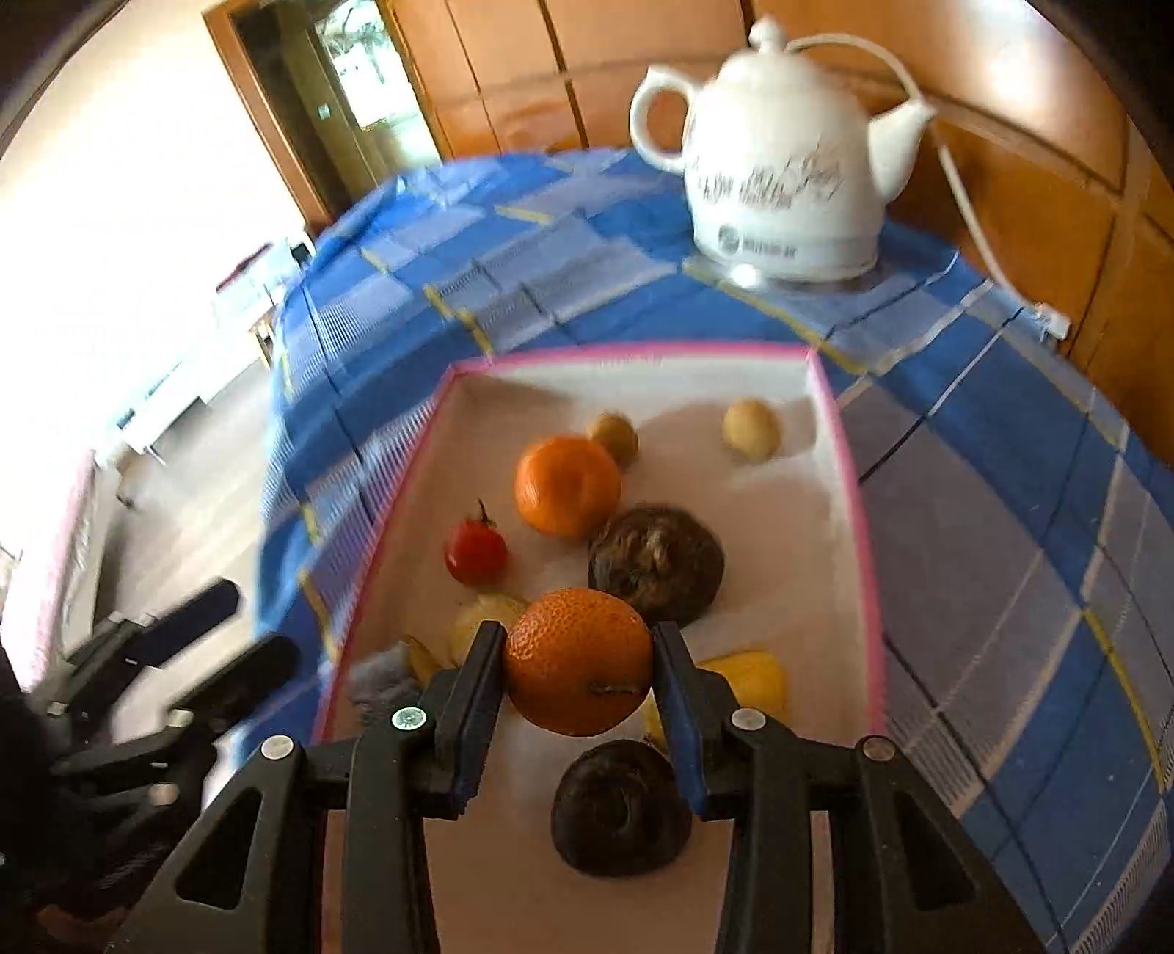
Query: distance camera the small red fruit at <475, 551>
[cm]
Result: about 17 centimeters
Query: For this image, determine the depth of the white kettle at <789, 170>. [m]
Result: about 0.19 meters
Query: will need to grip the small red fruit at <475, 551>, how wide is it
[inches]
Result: about 1 inch
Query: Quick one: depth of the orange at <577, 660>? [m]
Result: about 0.10 meters
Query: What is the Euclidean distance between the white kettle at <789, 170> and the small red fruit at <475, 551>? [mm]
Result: about 270 millimeters
